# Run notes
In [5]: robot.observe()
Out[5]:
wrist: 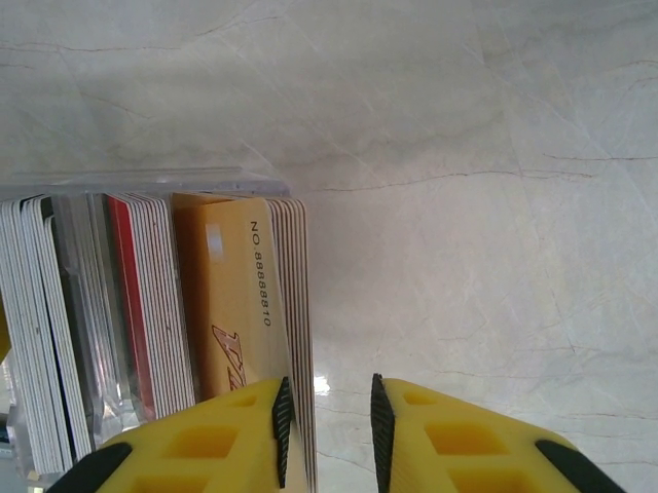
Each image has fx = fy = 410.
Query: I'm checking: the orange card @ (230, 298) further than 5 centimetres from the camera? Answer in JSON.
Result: {"value": true}
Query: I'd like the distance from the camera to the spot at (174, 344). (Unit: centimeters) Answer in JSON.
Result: {"value_cm": 11.5}
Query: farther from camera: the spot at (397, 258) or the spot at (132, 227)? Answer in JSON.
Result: {"value": "spot at (397, 258)"}
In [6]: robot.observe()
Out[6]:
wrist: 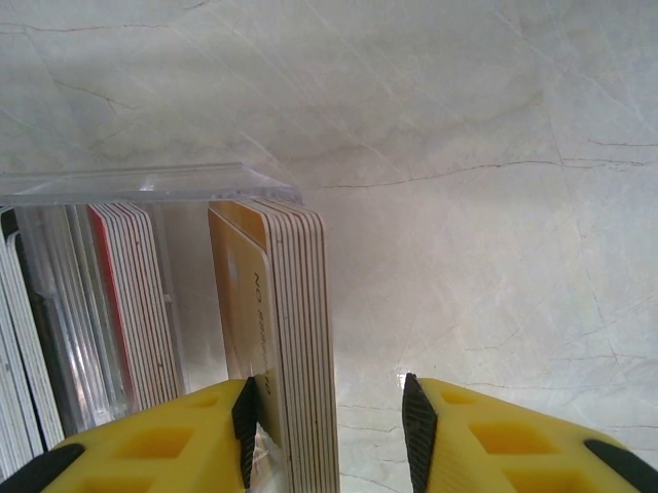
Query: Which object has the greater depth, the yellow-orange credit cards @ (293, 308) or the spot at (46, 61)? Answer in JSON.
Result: {"value": "spot at (46, 61)"}
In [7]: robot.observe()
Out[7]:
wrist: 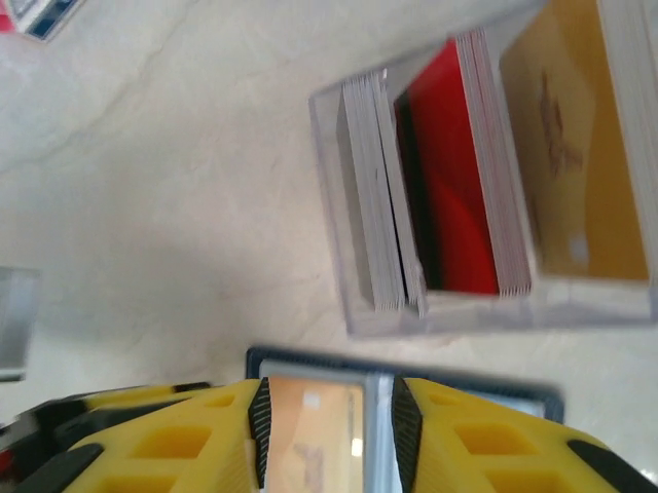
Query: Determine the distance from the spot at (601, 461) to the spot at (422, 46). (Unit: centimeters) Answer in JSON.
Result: {"value_cm": 18.8}
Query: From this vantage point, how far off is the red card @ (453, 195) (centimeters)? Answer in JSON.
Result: {"value_cm": 14.6}
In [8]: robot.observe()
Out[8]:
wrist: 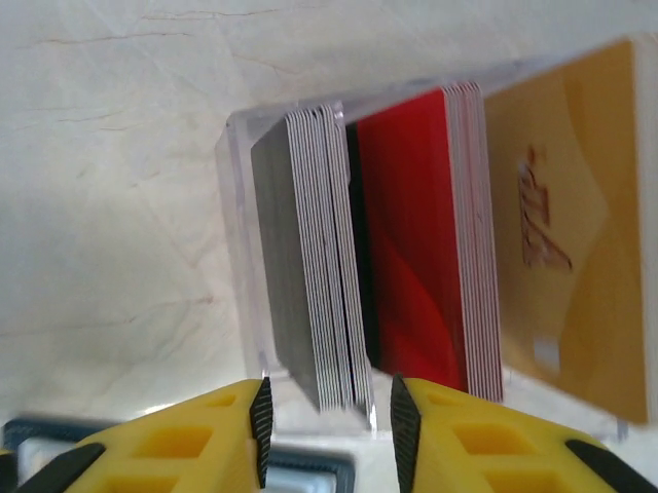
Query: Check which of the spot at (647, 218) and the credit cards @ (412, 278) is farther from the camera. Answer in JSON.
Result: {"value": "credit cards @ (412, 278)"}
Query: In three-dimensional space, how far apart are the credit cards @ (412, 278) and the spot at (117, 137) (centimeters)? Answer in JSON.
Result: {"value_cm": 13.5}
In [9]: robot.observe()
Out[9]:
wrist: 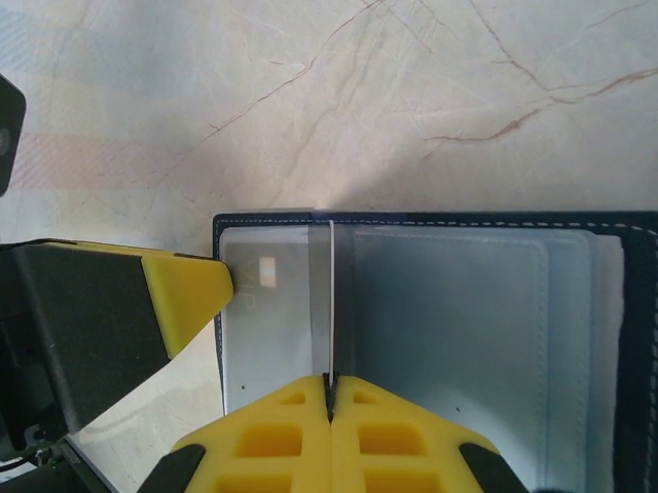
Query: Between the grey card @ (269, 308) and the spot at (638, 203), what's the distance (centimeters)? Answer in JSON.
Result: {"value_cm": 11.5}
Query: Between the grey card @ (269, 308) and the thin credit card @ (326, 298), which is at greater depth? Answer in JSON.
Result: {"value": "grey card"}
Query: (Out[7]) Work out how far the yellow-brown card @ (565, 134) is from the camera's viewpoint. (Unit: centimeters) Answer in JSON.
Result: {"value_cm": 12.4}
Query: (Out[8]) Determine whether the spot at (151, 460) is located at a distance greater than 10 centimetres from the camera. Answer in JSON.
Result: {"value": false}
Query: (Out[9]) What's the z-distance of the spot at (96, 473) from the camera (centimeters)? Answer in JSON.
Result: {"value_cm": 35.9}
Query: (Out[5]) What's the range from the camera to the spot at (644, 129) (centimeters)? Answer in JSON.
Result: {"value_cm": 16.0}
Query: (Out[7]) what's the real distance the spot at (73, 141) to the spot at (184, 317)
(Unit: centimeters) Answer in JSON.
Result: {"value_cm": 15.1}
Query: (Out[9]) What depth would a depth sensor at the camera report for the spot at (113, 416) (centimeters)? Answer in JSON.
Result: {"value_cm": 31.3}
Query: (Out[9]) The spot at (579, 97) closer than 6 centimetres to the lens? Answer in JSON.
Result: {"value": false}
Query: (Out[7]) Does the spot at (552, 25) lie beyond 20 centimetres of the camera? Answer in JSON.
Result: {"value": false}
